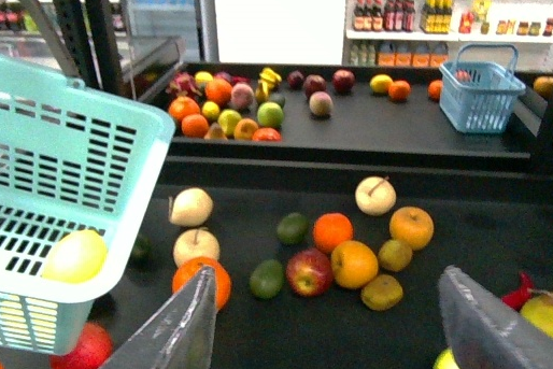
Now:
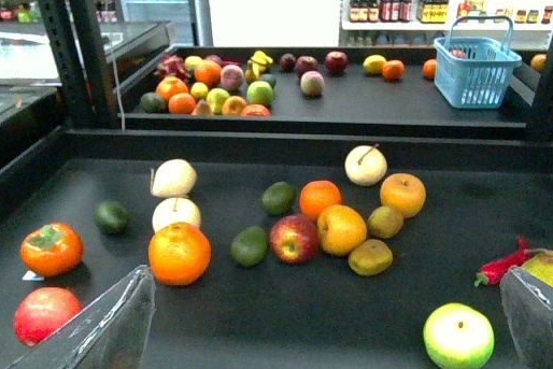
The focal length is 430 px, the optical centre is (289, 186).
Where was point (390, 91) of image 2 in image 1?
[396, 113]
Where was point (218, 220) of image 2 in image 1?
[236, 250]
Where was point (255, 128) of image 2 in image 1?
[267, 155]
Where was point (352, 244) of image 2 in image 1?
[365, 279]
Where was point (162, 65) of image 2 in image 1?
[174, 83]
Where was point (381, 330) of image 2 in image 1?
[393, 367]
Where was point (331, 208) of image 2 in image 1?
[345, 243]
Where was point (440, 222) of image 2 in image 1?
[447, 255]
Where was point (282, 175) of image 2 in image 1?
[295, 204]
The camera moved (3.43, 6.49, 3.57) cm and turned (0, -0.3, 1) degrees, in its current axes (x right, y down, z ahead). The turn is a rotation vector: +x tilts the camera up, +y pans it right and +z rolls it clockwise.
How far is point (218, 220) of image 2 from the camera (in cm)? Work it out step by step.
Match in image 1: (236, 250)
Lens distortion: small
Without the rotation = (236, 250) rotated by (0, 0.3, -1) degrees = (239, 251)
Shift in y = 251 - 220 = 31 px
Pixels from centre = 251 - 186 = 65 px
Depth = (focal length * move down - pixels from centre * move ahead) / shift = (430 * 6.49 - 65 * 3.57) / 31 = (2790.7 - 232.05) / 31 = 2558.65 / 31 = 82.5 cm
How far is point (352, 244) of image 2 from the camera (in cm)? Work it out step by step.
Match in image 1: (365, 279)
Lens distortion: small
Without the rotation = (365, 279) rotated by (0, 0.3, -1) degrees = (369, 278)
Shift in y = 278 - 244 = 34 px
Pixels from centre = 278 - 186 = 92 px
Depth = (focal length * move down - pixels from centre * move ahead) / shift = (430 * 6.49 - 92 * 3.57) / 34 = (2790.7 - 328.44) / 34 = 2462.26 / 34 = 72.4 cm
